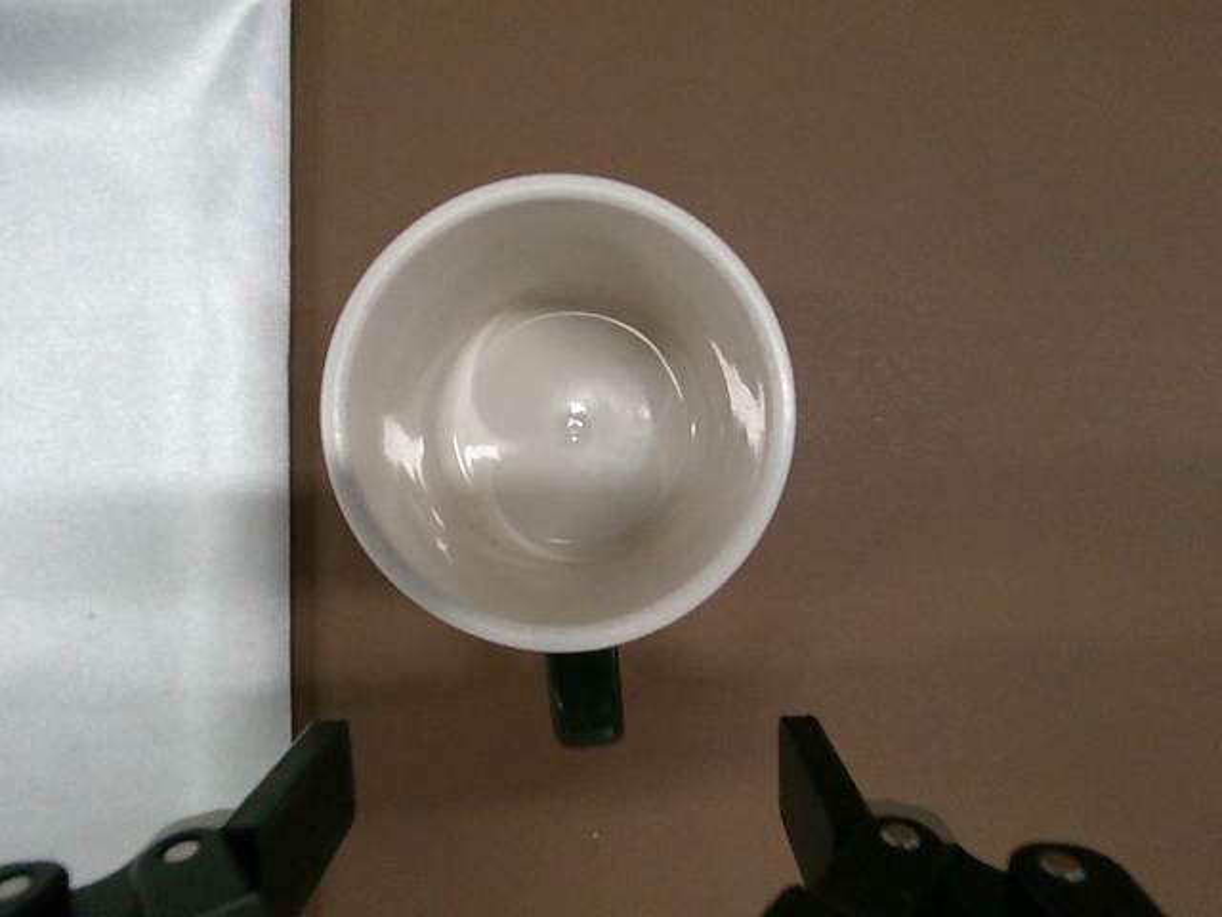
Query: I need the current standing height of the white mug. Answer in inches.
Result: 3.1
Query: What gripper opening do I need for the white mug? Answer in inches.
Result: 4.0
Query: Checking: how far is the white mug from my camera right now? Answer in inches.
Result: 9.0
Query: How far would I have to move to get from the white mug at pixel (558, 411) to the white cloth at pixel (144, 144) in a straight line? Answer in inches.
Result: 6.1
